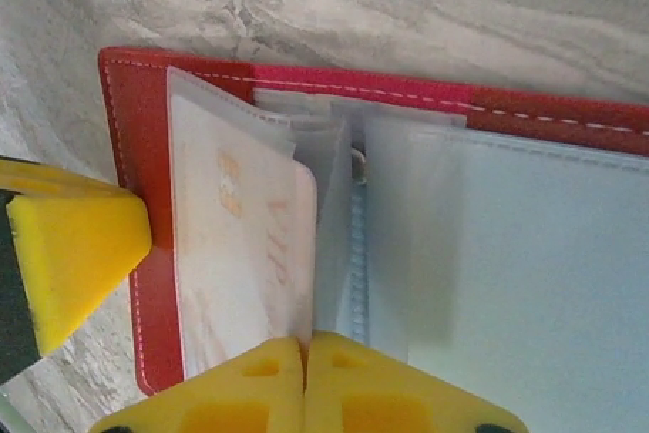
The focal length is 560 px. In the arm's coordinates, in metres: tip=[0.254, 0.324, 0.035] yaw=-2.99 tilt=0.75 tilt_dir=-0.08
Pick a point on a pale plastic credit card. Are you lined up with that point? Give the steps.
Pale plastic credit card: pixel (246, 240)
Spot straight below the gripper: (359, 325)
Error right in the image ≈ -0.019 m
Error up in the image ≈ 0.015 m
Image right, in the arm's axes = (cos(yaw), sin(yaw)) = (cos(-2.99), sin(-2.99)) = (-0.989, -0.151)
Image up, in the arm's axes = (-sin(yaw), cos(yaw)) = (0.151, -0.989)
Move = error right × image right + error up × image up = -0.019 × (-0.989, -0.151) + 0.015 × (0.151, -0.989) = (0.021, -0.012) m
Goal = tip + move = (0.254, 0.324) + (0.021, -0.012) = (0.275, 0.312) m
Distance to move = √(0.021² + (-0.012)²) = 0.024 m
Lined up (within 0.02 m)? 0.024 ≥ 0.02, so no
